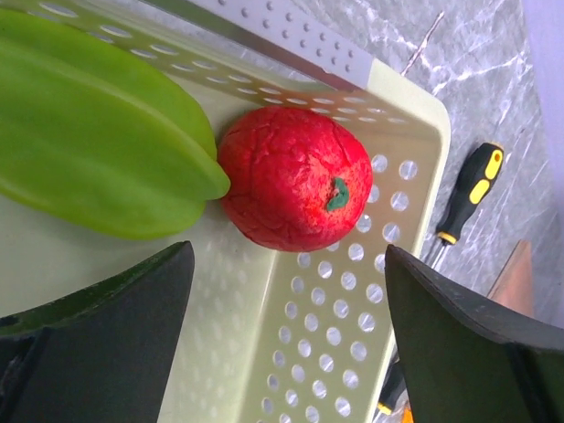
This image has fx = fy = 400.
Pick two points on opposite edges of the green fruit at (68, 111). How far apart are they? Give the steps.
Real size ≈ 5.1 cm
Edges: (32, 207), (96, 38)
Apparent size = √((96 - 32)² + (207 - 38)²) = 181 px
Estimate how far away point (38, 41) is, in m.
0.10
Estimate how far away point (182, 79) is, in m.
0.16
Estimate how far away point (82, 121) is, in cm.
10.3
